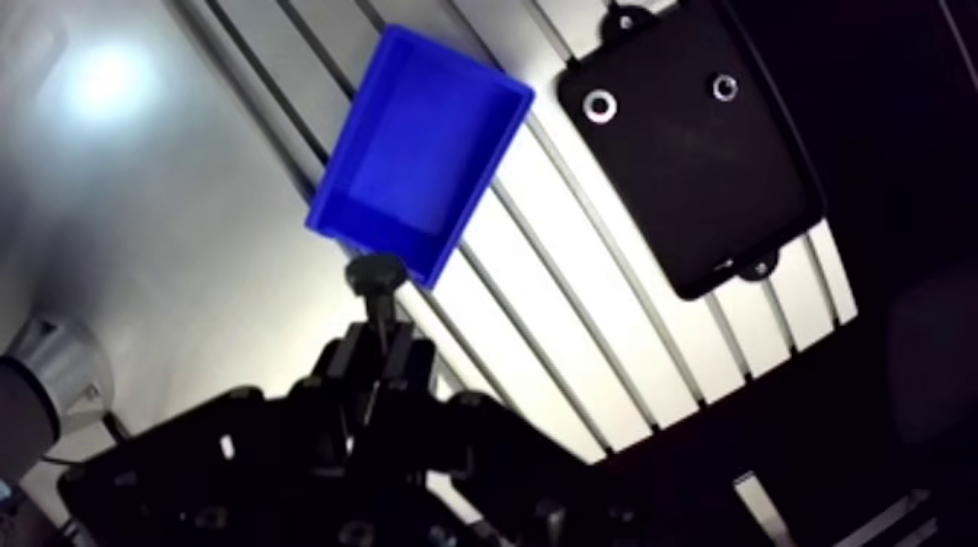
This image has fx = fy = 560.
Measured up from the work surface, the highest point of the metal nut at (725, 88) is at 1.7 centimeters.
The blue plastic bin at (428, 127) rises 6.3 centimeters from the work surface.
